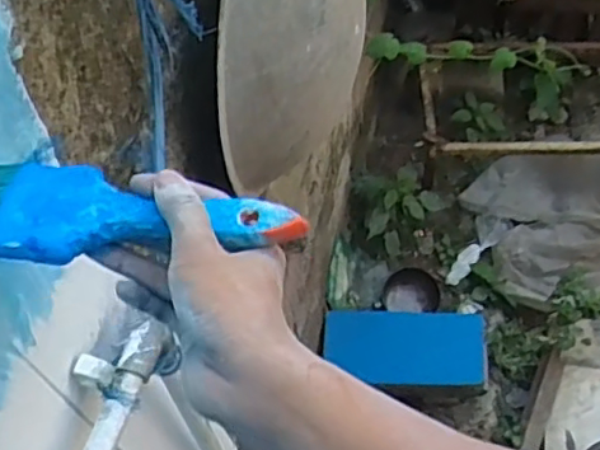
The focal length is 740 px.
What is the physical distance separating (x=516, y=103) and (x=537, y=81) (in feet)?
0.40

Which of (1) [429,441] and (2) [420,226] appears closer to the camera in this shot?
(1) [429,441]

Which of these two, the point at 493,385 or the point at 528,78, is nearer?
the point at 493,385

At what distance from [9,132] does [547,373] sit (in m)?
1.74

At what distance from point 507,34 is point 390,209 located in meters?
0.79

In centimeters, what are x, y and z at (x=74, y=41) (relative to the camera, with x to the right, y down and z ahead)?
(-17.2, -14.1, 59.2)

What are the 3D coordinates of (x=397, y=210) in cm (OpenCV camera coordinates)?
(28.3, -4.2, 214.6)

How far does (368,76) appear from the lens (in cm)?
208.6

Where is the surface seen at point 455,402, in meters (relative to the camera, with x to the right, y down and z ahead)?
(0.397, 0.453, 1.866)

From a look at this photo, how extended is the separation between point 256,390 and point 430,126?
1801 millimetres

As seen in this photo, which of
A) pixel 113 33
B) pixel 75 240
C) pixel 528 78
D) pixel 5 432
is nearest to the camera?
pixel 75 240

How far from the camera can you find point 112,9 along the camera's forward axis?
2.118 feet

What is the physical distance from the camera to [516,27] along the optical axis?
2.37 metres

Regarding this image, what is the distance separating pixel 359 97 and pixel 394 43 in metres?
0.75

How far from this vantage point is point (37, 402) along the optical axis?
0.57m

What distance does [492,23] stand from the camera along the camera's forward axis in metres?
2.25

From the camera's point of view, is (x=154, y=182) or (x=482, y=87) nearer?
(x=154, y=182)

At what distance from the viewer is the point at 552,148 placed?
2.00 metres

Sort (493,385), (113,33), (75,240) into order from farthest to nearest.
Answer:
(493,385)
(113,33)
(75,240)

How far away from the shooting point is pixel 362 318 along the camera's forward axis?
193.1 cm

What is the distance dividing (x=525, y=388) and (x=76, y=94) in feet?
5.37

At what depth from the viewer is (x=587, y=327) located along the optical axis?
78.30 inches

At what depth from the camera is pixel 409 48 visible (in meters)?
1.35
